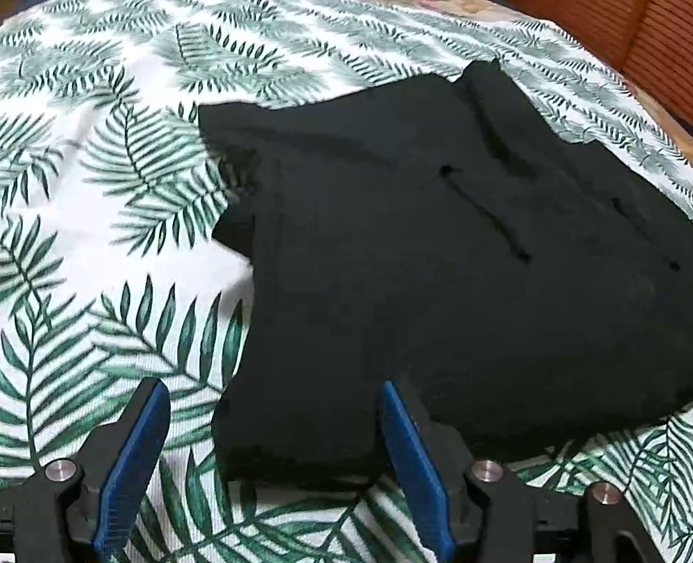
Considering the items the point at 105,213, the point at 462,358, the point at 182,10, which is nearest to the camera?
the point at 462,358

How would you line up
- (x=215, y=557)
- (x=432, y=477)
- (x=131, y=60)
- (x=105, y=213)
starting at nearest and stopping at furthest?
(x=432, y=477) → (x=215, y=557) → (x=105, y=213) → (x=131, y=60)

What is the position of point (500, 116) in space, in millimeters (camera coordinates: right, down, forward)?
(125, -127, 308)

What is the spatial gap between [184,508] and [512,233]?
0.193m

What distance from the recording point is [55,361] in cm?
14.3

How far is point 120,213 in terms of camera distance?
21.9cm

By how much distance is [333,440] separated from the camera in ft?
0.408

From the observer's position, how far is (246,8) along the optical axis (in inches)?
19.93

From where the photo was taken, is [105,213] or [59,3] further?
[59,3]

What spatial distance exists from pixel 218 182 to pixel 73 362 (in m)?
0.143

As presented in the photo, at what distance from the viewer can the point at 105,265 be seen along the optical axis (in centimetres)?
18.9

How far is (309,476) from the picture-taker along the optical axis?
12.6 centimetres

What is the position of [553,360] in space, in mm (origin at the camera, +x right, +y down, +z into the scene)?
(84, 31, 157)

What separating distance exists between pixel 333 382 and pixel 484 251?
104 millimetres

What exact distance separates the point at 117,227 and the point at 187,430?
0.131 meters

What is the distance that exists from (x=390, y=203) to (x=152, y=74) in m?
0.274

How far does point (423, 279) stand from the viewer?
0.168 metres

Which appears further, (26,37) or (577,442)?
(26,37)

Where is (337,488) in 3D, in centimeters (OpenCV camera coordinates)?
(-0.1, 7.1, 13.7)

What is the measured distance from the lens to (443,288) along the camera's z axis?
0.167 metres

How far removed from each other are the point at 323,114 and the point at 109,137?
0.155 metres

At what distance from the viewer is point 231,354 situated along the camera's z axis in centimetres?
16.8

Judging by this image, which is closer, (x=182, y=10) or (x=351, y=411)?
(x=351, y=411)
